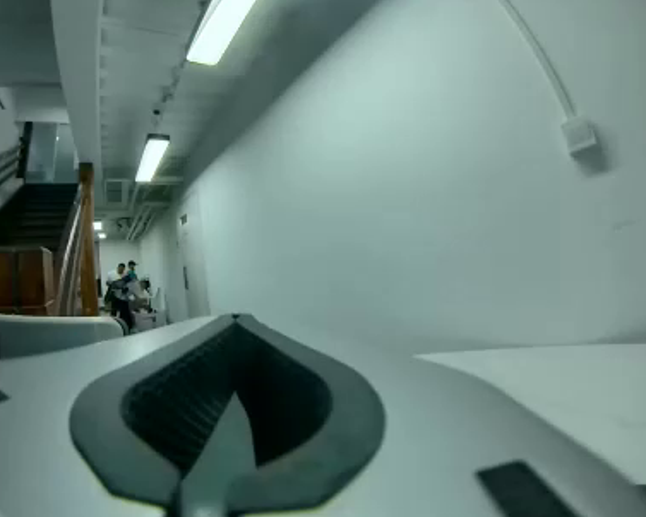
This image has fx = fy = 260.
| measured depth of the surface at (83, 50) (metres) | 0.65 |
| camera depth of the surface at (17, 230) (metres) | 1.95 |
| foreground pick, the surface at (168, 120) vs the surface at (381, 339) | surface at (381, 339) |
